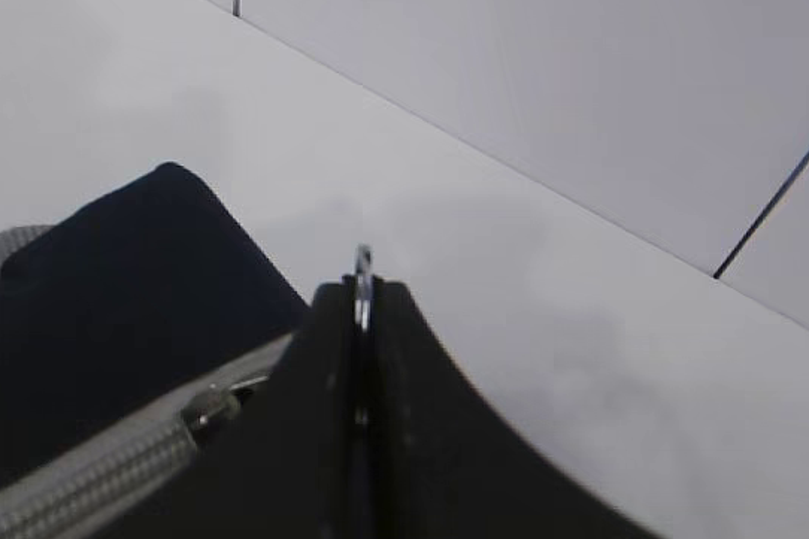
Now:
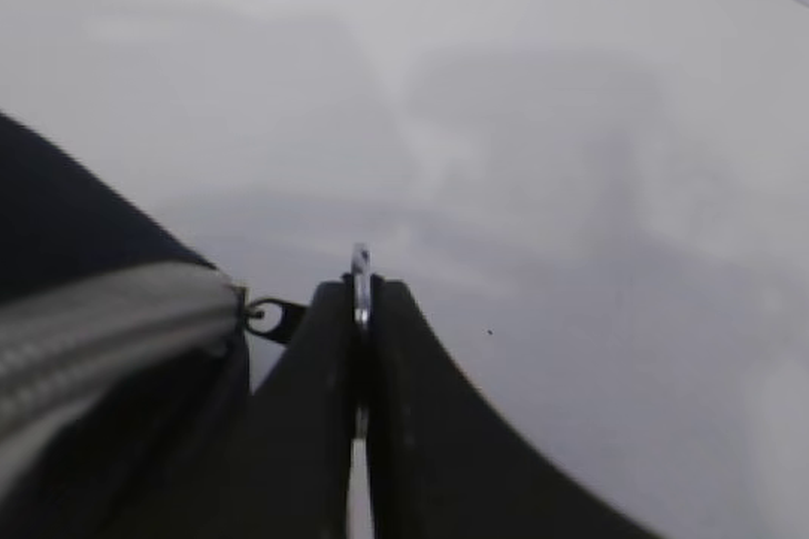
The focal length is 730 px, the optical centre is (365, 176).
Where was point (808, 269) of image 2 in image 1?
[657, 433]
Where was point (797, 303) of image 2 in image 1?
[651, 457]
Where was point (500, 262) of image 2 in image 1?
hidden
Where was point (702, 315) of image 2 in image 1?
[591, 468]
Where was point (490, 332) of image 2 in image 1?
hidden
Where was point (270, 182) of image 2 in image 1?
hidden
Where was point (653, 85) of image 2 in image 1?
[553, 306]
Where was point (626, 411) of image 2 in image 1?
hidden
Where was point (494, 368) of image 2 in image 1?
hidden
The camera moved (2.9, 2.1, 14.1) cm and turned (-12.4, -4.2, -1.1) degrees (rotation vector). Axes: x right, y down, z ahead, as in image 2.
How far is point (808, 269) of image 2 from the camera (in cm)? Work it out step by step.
In image 1: (657, 433)
Lens distortion: small
With the camera's turn undone = (657, 433) rotated by (12.4, 4.2, 1.1) degrees = (701, 277)
Parallax in x = 701 - 808 = -107 px
Pixels from centre = 701 - 365 = 336 px
Depth = (focal length · move right - pixels from centre · move ahead) / parallax = (730 · 2.9 - 336 · 14.1) / (-107) = (2117 - 4737.6) / (-107) = -2620.6 / (-107) = 24.5 cm
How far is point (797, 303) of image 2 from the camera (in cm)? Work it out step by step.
In image 1: (651, 457)
Lens distortion: small
With the camera's turn undone = (651, 457) rotated by (12.4, 4.2, 1.1) degrees = (692, 298)
Parallax in x = 692 - 797 = -105 px
Pixels from centre = 692 - 365 = 327 px
Depth = (focal length · move right - pixels from centre · move ahead) / parallax = (730 · 2.9 - 327 · 14.1) / (-105) = (2117 - 4610.7) / (-105) = -2493.7 / (-105) = 23.7 cm
